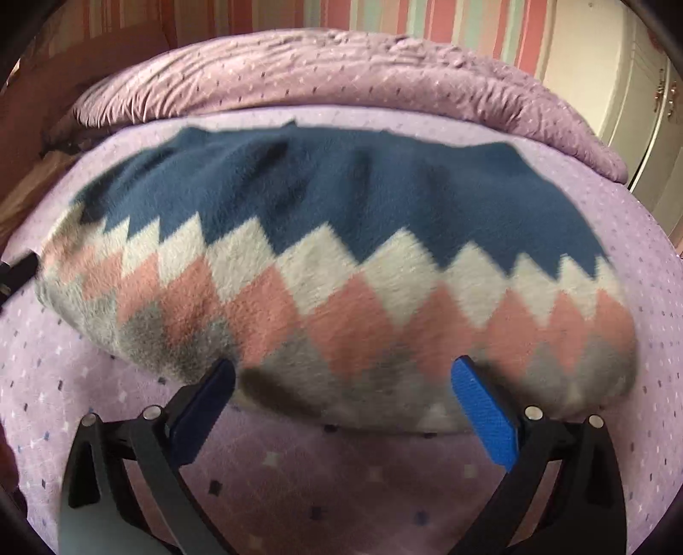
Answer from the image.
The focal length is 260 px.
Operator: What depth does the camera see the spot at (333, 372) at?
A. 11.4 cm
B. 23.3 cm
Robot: A
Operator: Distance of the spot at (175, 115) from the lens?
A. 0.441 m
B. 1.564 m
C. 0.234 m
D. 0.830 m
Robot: A
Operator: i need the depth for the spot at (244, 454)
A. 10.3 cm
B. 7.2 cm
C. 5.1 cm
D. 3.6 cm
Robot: A
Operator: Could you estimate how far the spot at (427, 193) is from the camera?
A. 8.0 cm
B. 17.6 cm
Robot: B
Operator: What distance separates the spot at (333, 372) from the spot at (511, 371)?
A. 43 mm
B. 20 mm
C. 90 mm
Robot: C
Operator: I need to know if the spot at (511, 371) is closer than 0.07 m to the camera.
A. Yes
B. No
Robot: B
